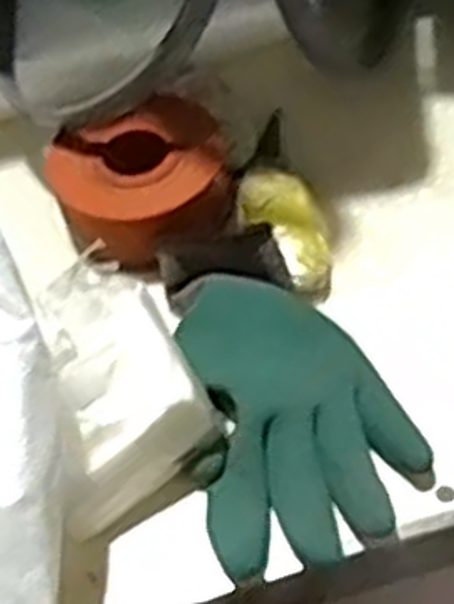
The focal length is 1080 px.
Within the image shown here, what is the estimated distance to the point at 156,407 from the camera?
51.0 cm

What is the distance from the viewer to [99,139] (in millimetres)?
636

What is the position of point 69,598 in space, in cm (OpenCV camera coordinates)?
(-7.5, 14.0, 50.6)

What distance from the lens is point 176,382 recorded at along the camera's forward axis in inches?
20.45

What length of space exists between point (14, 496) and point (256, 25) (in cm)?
37.4

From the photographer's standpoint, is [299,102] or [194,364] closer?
[194,364]

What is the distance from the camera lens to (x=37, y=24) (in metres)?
0.70

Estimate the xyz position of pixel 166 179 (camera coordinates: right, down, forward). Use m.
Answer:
(-0.033, -0.067, 0.603)

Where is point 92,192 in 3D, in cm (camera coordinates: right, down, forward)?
(-7.4, -6.0, 60.8)

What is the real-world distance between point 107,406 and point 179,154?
0.544 feet

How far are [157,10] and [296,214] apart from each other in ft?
0.52

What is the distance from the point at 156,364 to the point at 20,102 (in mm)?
215

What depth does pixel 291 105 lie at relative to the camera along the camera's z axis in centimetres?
68.5

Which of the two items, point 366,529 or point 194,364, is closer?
point 366,529

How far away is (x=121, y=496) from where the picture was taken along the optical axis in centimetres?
50.2

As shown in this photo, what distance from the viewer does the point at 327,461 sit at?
0.52 metres

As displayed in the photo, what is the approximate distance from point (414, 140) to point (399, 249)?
0.08 metres

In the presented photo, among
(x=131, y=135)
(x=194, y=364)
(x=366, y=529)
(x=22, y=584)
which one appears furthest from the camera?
(x=131, y=135)

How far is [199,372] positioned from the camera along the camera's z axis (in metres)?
0.55

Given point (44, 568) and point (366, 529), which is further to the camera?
point (366, 529)

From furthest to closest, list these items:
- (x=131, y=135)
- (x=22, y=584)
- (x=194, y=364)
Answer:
(x=131, y=135), (x=194, y=364), (x=22, y=584)

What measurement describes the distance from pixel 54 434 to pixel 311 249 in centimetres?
20.5

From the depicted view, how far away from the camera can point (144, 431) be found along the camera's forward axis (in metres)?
0.50
